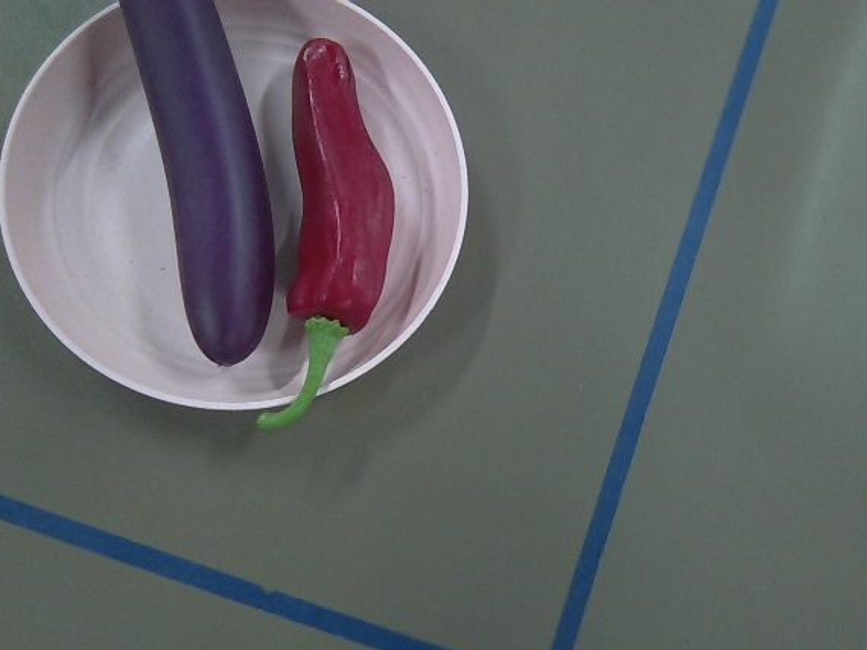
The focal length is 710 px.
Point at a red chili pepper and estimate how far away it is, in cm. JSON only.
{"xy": [346, 181], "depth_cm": 30.2}
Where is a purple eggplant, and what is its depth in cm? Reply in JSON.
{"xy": [190, 79], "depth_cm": 28.6}
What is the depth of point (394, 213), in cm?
33.6
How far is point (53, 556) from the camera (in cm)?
30.6
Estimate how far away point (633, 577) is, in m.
0.329
